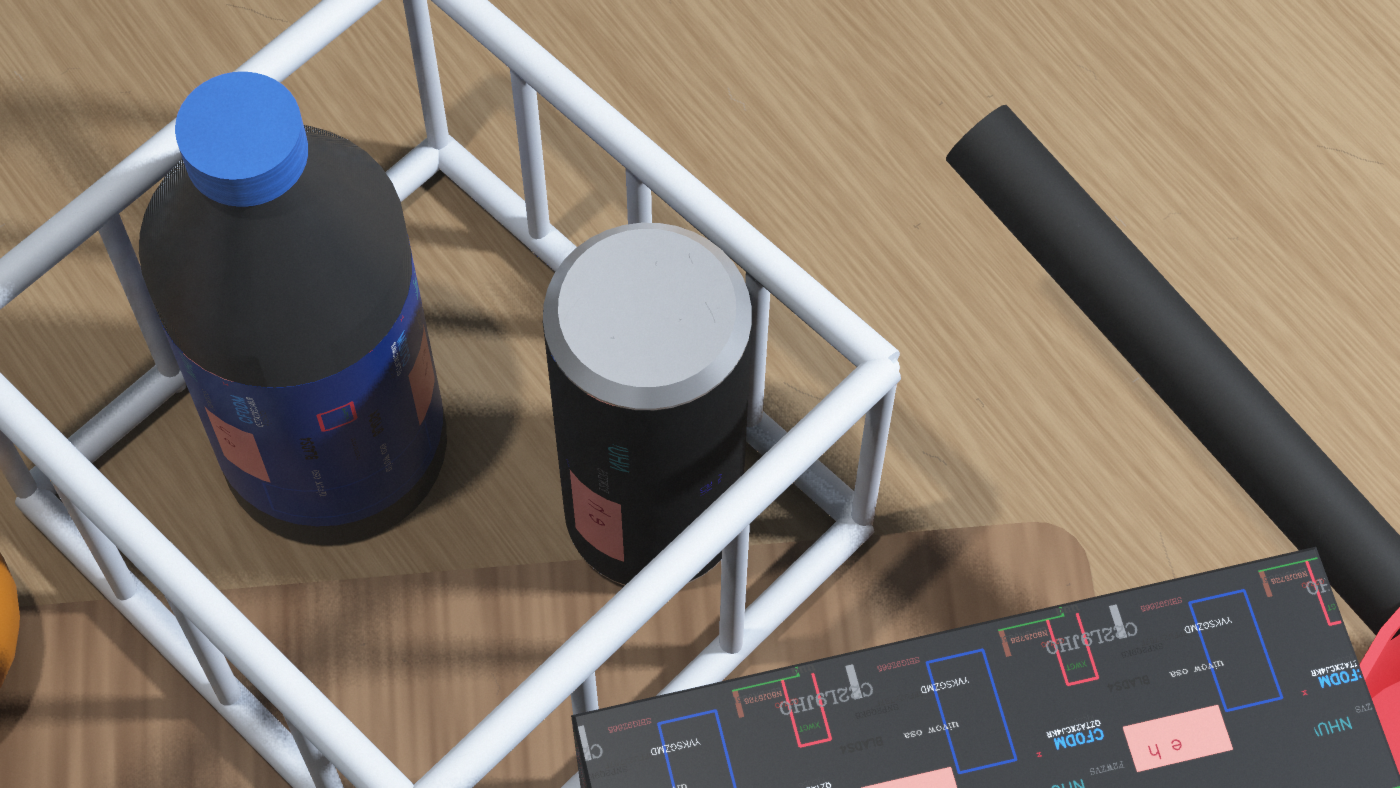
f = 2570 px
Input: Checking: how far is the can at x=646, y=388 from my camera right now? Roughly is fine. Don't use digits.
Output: sixty-four centimetres
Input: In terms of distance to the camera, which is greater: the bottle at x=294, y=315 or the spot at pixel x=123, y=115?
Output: the spot at pixel x=123, y=115
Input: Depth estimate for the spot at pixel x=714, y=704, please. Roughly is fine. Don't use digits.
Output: fifty-two centimetres
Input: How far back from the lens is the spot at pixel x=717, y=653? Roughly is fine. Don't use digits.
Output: seventy-four centimetres
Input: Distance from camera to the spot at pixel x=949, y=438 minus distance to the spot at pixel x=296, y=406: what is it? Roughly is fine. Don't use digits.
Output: ten centimetres
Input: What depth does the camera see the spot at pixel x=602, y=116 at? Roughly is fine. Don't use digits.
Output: sixty-nine centimetres
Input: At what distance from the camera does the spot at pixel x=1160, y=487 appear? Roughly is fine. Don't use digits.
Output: seventy-seven centimetres
